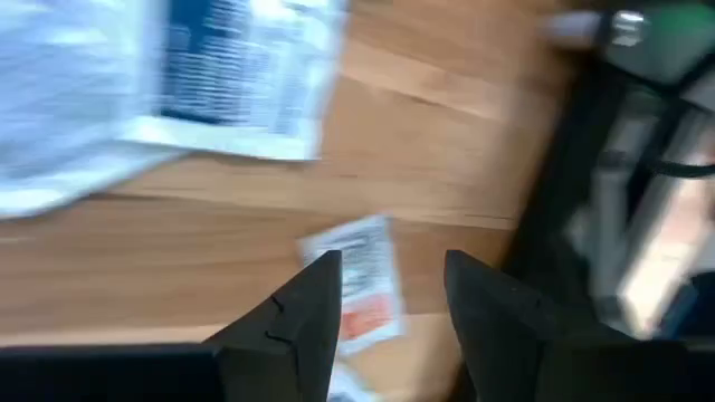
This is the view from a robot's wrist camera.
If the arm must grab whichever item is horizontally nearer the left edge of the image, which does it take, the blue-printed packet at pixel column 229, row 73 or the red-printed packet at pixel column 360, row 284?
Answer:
the blue-printed packet
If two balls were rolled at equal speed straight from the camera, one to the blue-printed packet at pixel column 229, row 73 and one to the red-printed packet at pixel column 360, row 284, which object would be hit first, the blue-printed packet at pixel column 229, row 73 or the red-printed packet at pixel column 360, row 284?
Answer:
the blue-printed packet
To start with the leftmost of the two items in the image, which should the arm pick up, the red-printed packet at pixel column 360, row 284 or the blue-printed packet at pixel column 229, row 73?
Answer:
the blue-printed packet
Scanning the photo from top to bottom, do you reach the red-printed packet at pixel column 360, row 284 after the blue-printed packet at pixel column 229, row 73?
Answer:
yes
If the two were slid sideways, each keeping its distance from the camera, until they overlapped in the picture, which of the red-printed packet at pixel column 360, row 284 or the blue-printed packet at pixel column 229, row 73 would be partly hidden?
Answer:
the red-printed packet
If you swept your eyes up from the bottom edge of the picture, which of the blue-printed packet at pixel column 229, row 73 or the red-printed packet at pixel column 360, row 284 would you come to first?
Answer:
the red-printed packet
